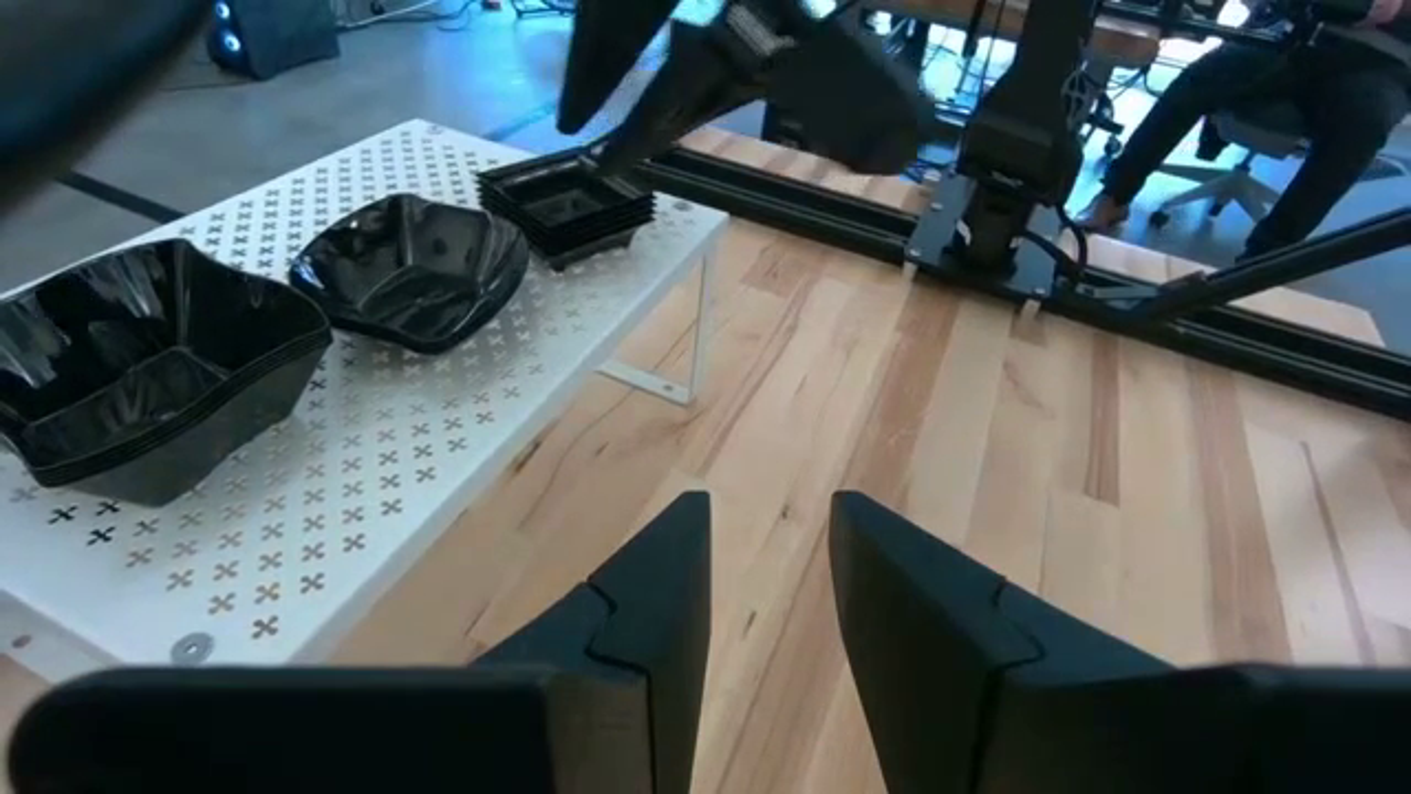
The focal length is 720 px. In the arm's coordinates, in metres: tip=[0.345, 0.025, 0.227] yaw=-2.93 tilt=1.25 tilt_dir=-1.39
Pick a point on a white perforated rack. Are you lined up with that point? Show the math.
White perforated rack: at (232, 576)
Where the gripper would land if lowered straight down: below the picture
Error right in the picture ≈ -0.141 m
Error up in the picture ≈ 0.055 m
Picture right, in the arm's axes = (cos(yaw), sin(yaw)) = (cos(-2.93), sin(-2.93)) = (-0.978, -0.210)
Picture up, in the arm's axes = (-sin(yaw), cos(yaw)) = (0.210, -0.978)
Move = error right × picture right + error up × picture up = -0.141 × (-0.978, -0.210) + 0.055 × (0.210, -0.978) = (0.149, -0.024) m
Goal = tip + move = (0.345, 0.025) + (0.149, -0.024) = (0.494, 0.001) m
Distance to move = √(0.149² + (-0.024)²) = 0.151 m
Lined up (within 0.02 m)? 0.151 ≥ 0.02, so no
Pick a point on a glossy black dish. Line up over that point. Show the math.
Glossy black dish: at (408, 272)
Where the gripper would land if lowered straight down: below the picture
Error right in the picture ≈ -0.136 m
Error up in the picture ≈ 0.204 m
Picture right, in the arm's axes = (cos(yaw), sin(yaw)) = (cos(-2.93), sin(-2.93)) = (-0.978, -0.210)
Picture up, in the arm's axes = (-sin(yaw), cos(yaw)) = (0.210, -0.978)
Move = error right × picture right + error up × picture up = -0.136 × (-0.978, -0.210) + 0.204 × (0.210, -0.978) = (0.176, -0.171) m
Goal = tip + move = (0.345, 0.025) + (0.176, -0.171) = (0.521, -0.146) m
Distance to move = √(0.176² + (-0.171)²) = 0.245 m
Lined up already (within 0.02 m)? 0.245 ≥ 0.02, so no
